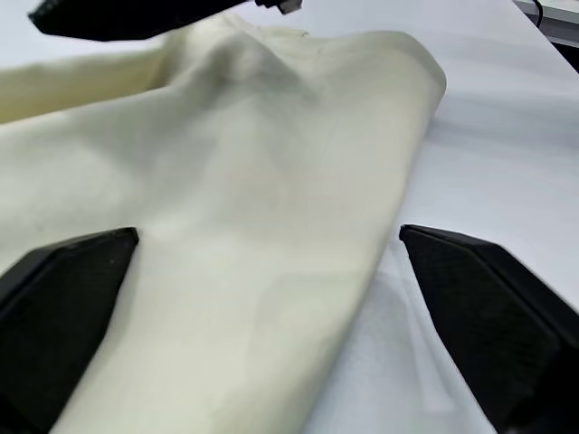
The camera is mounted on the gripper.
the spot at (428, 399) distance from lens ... 8 centimetres
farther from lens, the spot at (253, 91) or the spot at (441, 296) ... The spot at (253, 91)
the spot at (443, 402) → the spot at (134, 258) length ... 11 centimetres
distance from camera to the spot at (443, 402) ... 8 centimetres
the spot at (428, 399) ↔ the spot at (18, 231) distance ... 14 centimetres
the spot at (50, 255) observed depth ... 6 centimetres
